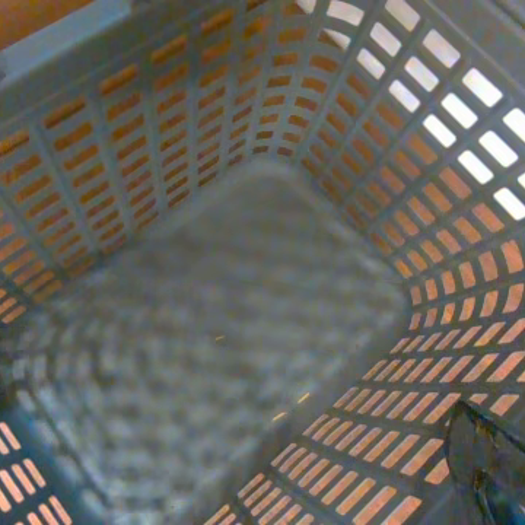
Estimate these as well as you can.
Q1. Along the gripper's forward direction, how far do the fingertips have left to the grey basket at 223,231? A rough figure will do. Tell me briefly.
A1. The grey basket at 223,231: 365 mm.

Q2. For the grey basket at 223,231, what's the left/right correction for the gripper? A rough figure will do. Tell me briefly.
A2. Should be 6 mm to the right.

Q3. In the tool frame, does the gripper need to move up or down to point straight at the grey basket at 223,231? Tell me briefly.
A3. Go down.

